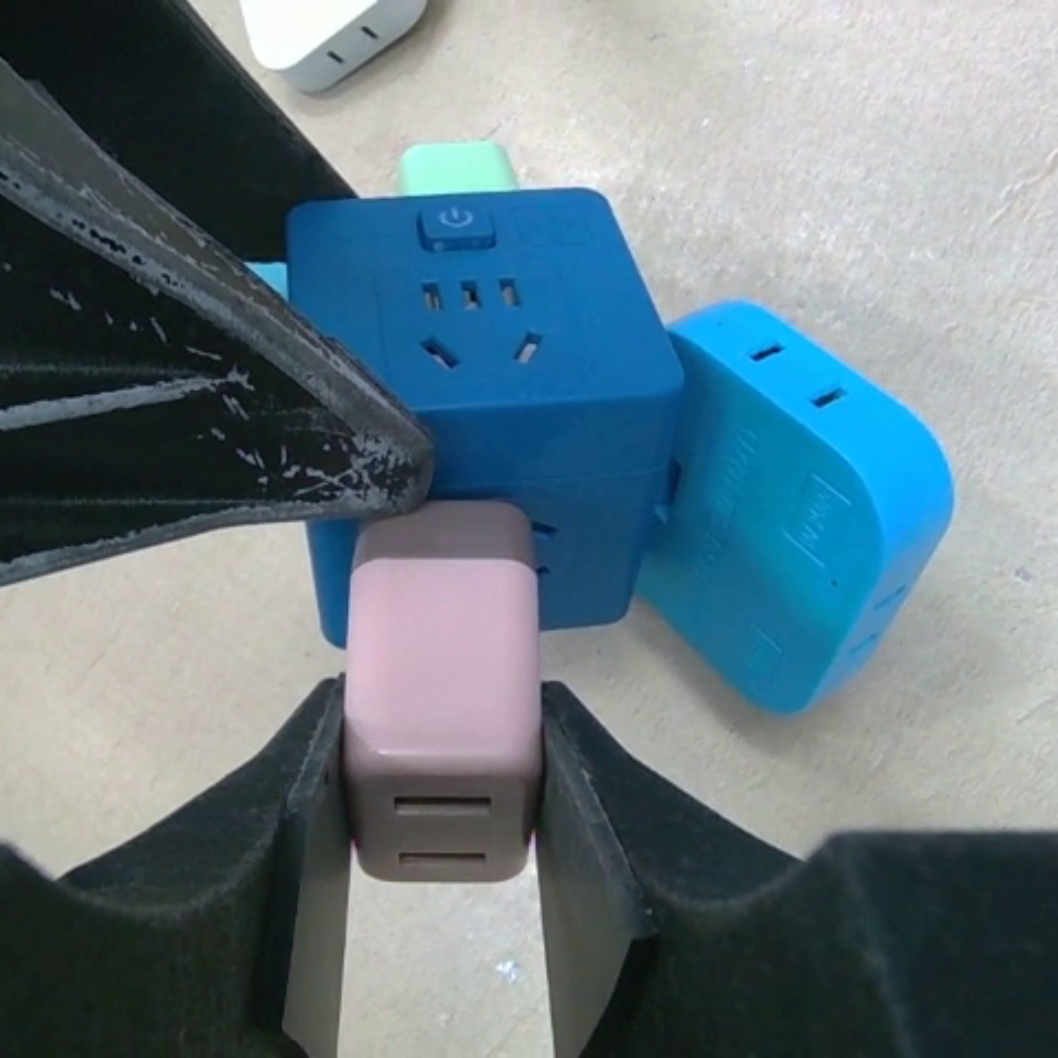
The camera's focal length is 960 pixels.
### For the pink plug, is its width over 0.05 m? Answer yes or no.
no

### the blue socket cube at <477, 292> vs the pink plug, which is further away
blue socket cube

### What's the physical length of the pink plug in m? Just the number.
0.05

